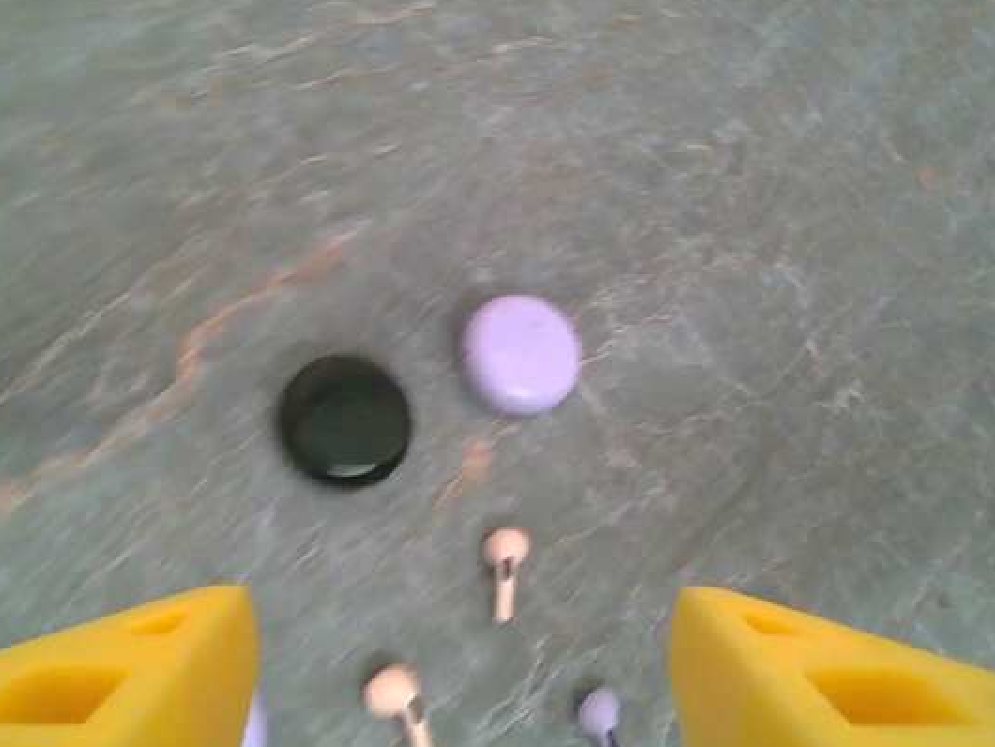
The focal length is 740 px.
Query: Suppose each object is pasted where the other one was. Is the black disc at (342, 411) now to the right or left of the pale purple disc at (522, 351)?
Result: Right.
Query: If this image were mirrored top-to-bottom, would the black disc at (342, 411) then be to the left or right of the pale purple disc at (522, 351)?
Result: Left.
